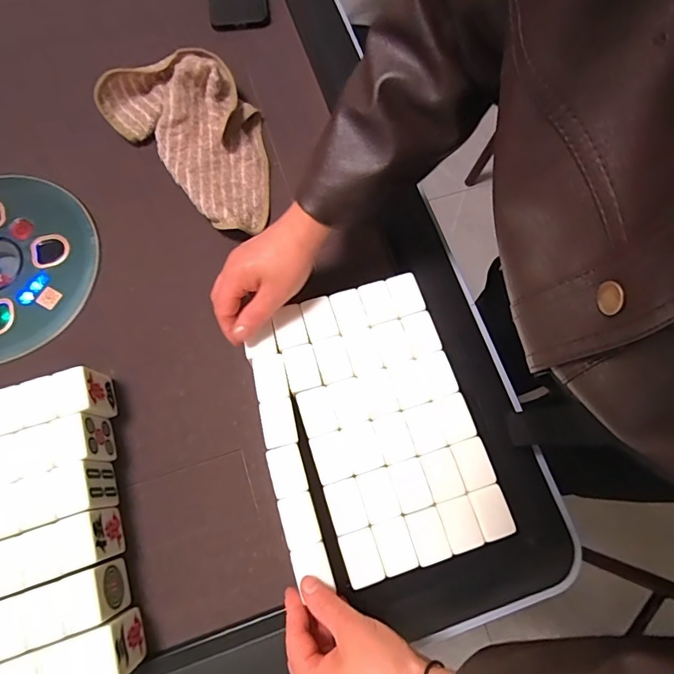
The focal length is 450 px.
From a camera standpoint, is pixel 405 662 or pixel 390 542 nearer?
pixel 405 662

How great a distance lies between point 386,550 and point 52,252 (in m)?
0.49

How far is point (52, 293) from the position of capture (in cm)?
51.4

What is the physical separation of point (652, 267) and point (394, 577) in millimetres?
311

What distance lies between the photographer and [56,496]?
0.40 meters

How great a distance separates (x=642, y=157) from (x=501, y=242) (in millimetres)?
77

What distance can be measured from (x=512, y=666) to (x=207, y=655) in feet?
0.85

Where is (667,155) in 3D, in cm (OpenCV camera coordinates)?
(12.1, -6.6, 16.6)

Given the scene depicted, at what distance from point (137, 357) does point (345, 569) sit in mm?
304

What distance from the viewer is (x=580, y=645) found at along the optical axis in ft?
0.97

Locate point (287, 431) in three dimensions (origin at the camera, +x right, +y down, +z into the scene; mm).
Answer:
(-45, 86, 413)

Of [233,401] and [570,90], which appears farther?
[233,401]

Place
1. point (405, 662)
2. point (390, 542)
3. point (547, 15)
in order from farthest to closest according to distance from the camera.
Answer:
point (390, 542)
point (405, 662)
point (547, 15)

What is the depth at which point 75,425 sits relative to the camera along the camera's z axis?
41.4 cm

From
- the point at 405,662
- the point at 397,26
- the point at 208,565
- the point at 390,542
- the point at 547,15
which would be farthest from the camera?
the point at 208,565

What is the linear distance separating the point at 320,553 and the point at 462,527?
124 millimetres

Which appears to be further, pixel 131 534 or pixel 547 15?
pixel 131 534

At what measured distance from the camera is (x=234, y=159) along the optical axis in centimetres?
55.5

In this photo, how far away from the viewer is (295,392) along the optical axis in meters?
0.42

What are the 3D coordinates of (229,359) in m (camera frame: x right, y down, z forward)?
(-0.115, 0.024, 0.482)

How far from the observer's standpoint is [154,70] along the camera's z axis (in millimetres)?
551

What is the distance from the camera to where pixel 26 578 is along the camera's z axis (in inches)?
14.87

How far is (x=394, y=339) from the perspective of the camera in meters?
0.44
